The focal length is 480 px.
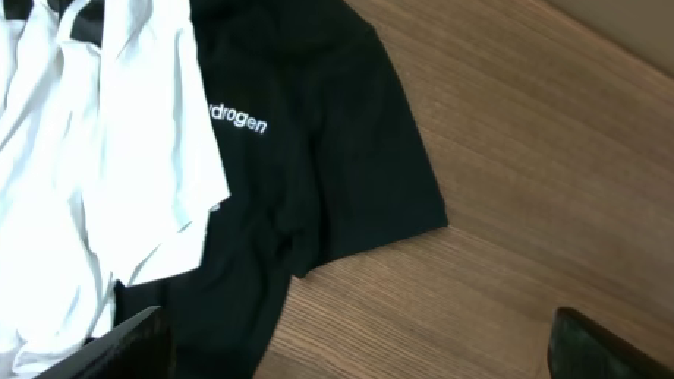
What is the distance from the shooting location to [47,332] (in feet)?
0.98

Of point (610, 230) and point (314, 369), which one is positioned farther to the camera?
point (610, 230)

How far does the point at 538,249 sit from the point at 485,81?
0.15 m

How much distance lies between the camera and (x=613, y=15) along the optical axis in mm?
415

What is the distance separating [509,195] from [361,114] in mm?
142

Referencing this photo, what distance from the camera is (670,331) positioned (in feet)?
1.29

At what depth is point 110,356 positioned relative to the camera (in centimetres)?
7.7

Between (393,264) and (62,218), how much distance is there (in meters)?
0.23

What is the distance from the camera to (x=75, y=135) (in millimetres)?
317

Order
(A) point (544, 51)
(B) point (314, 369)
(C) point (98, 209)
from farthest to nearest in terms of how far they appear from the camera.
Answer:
(A) point (544, 51) → (B) point (314, 369) → (C) point (98, 209)

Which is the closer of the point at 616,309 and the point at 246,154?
the point at 246,154

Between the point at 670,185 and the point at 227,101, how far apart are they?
1.316 feet

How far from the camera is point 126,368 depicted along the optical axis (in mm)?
81

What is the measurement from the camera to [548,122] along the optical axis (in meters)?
0.41

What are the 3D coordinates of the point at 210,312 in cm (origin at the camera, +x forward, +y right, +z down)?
(32.6, -8.4, 8.1)

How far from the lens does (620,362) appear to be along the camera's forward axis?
70 mm

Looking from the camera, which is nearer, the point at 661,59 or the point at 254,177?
the point at 254,177

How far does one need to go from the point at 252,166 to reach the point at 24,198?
0.464ft

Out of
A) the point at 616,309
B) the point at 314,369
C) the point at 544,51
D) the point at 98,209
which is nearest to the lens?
the point at 98,209

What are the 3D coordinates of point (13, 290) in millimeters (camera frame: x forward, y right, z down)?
(299, -194, 60)

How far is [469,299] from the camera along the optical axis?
0.37 metres

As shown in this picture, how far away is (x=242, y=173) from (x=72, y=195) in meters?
0.11

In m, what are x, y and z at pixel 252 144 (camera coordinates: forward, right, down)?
(0.354, -0.061, -0.034)
